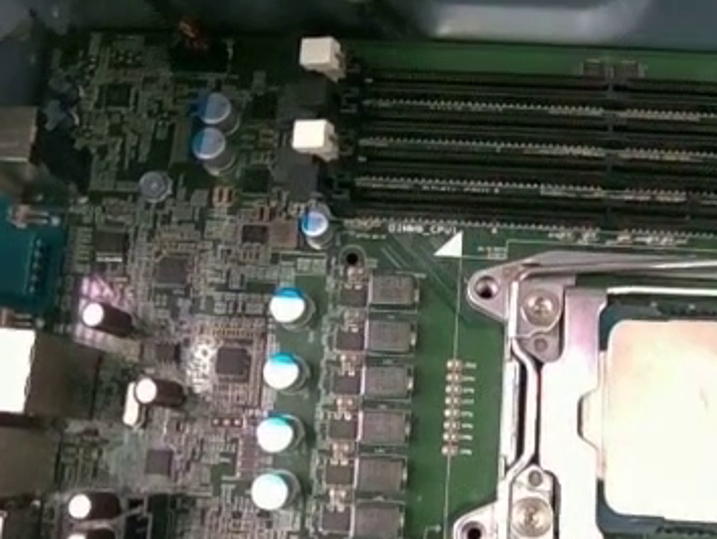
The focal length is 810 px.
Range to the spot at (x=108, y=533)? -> ~18.0 cm.
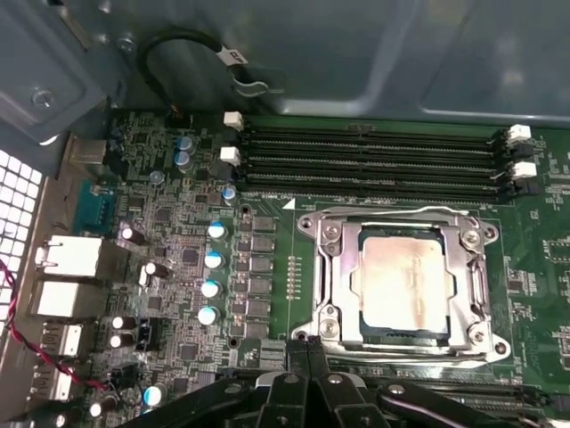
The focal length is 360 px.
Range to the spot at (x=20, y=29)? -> ~10.9 cm.
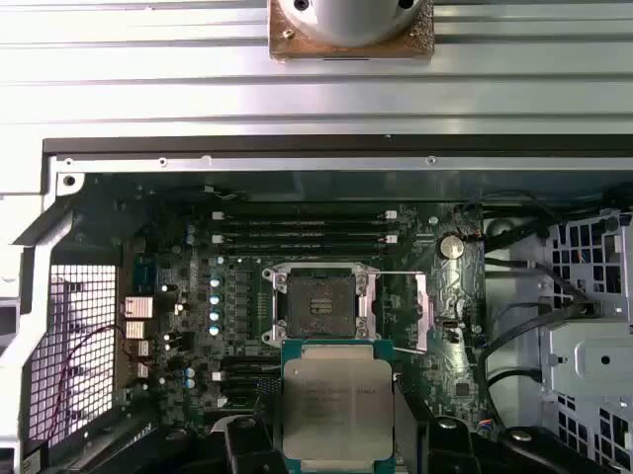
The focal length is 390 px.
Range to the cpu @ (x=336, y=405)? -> ~15.1 cm.
